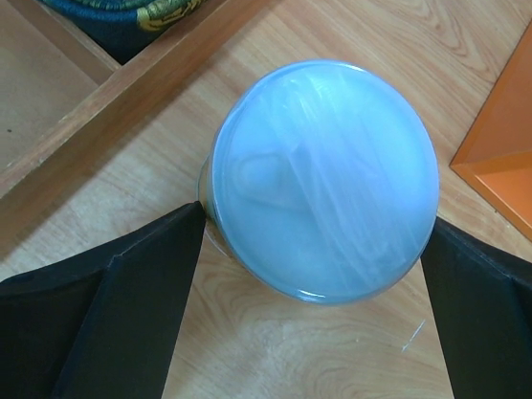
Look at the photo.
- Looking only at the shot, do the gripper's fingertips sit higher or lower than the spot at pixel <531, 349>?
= higher
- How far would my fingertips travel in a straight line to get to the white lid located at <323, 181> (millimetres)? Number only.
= 45
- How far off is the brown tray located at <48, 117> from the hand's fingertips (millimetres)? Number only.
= 120
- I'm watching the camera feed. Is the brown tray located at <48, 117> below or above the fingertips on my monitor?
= above
